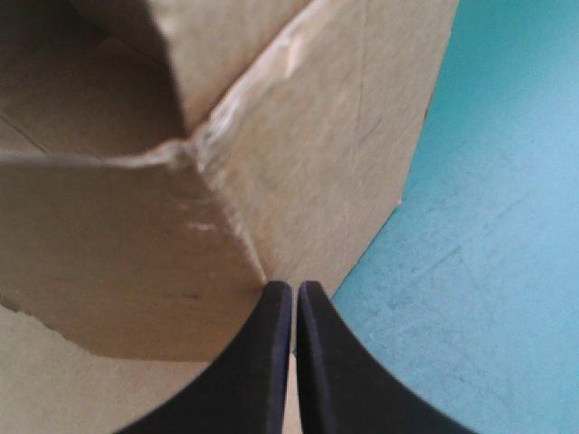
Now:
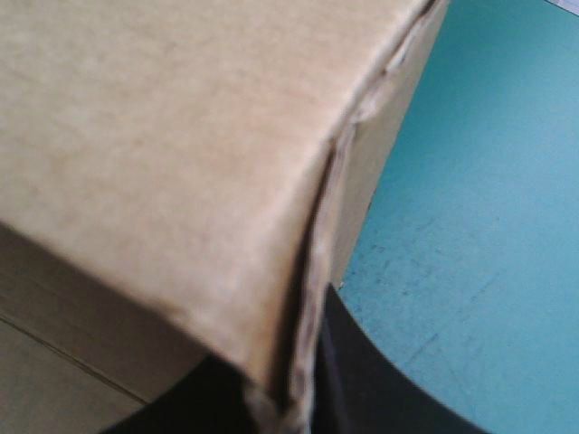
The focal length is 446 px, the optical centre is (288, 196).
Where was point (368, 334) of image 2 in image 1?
[392, 245]
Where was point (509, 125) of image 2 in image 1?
[553, 49]
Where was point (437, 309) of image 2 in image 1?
[462, 224]
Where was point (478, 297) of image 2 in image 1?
[504, 215]
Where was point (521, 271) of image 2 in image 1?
[552, 191]
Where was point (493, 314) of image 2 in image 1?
[519, 230]
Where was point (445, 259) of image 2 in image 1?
[474, 179]
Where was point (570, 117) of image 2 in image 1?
out of view
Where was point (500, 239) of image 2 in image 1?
[533, 160]
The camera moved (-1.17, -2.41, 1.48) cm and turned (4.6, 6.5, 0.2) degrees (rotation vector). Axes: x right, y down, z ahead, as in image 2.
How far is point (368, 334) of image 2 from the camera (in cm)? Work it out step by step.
Match in image 1: (392, 245)
Lens distortion: small
Without the rotation = (392, 245) rotated by (-4.6, -6.5, -0.2) degrees = (341, 280)
Disparity in y = 280 - 334 = -54 px
Pixels from centre = 280 - 196 = 84 px
Depth = (focal length × move down - pixels from centre × move ahead) / disparity = (446 × (-2.41) - 84 × 1.48) / (-54) = (-1074.86 - 124.32) / (-54) = -1199.18 / (-54) = 22.2 cm
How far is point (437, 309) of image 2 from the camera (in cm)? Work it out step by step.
Match in image 1: (462, 224)
Lens distortion: small
Without the rotation = (462, 224) rotated by (-4.6, -6.5, -0.2) degrees = (407, 258)
Disparity in y = 258 - 309 = -51 px
Pixels from centre = 258 - 196 = 62 px
Depth = (focal length × move down - pixels from centre × move ahead) / disparity = (446 × (-2.41) - 62 × 1.48) / (-51) = (-1074.86 - 91.76) / (-51) = -1166.62 / (-51) = 22.9 cm
